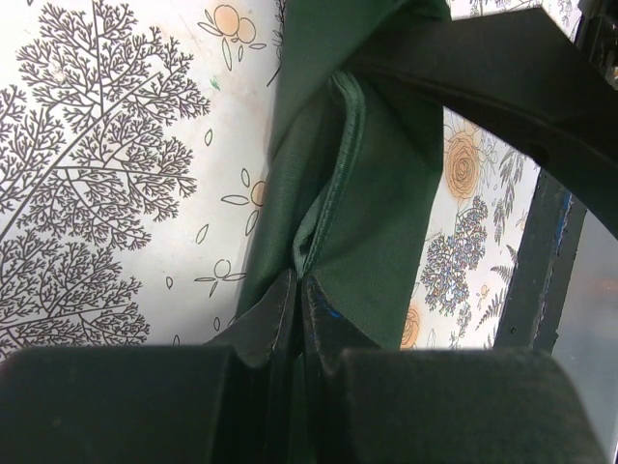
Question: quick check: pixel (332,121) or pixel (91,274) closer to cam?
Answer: Pixel (91,274).

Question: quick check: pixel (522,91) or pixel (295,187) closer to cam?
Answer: Pixel (522,91).

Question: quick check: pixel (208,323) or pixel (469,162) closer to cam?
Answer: Pixel (208,323).

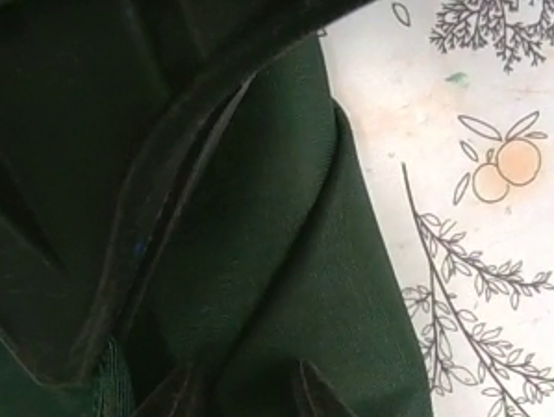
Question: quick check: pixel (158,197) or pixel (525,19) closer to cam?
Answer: Pixel (158,197).

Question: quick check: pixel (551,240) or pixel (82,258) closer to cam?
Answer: Pixel (82,258).

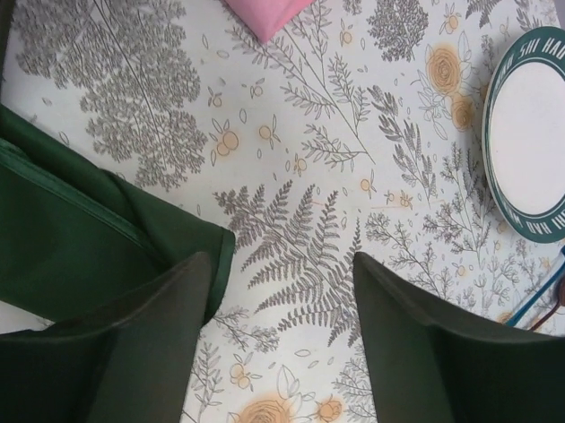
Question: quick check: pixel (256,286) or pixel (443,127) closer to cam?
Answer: Pixel (256,286).

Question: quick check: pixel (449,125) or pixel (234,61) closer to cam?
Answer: Pixel (234,61).

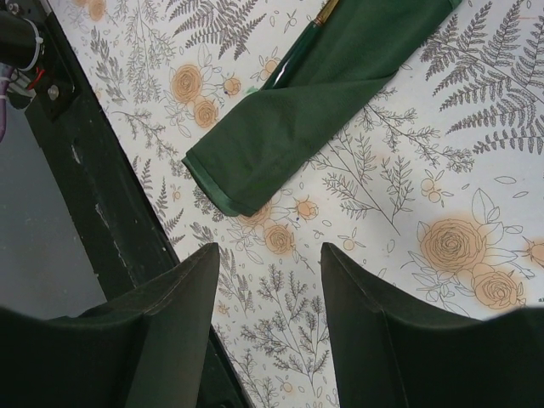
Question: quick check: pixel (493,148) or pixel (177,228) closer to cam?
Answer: Pixel (493,148).

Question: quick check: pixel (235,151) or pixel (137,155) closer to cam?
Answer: Pixel (235,151).

